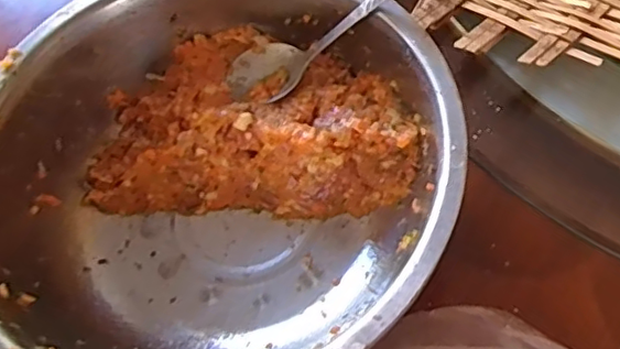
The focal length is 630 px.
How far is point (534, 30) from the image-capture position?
331 millimetres

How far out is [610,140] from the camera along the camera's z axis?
0.328 m

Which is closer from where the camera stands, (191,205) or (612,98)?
(612,98)

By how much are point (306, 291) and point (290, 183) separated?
0.195ft

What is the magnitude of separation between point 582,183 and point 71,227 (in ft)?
0.932

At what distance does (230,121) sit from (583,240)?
0.209 m

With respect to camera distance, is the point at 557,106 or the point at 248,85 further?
the point at 248,85

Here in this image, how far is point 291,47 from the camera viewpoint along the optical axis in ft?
1.223

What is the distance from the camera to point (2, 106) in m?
0.337

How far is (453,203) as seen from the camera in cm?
27.5

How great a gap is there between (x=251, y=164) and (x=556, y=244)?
17.8 cm

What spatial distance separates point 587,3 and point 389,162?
0.147 metres

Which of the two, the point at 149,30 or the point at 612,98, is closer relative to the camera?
the point at 612,98

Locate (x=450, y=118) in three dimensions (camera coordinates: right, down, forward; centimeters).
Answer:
(6.7, -2.7, 29.2)

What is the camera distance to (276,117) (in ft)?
1.172

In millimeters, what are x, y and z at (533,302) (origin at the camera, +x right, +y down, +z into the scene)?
(122, 70, 336)

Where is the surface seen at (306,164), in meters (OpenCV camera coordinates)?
(-0.001, -0.006, 0.353)

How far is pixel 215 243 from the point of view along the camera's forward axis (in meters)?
0.371

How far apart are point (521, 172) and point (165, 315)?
8.26 inches

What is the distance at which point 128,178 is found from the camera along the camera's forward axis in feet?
1.229

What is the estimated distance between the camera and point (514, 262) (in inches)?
13.52
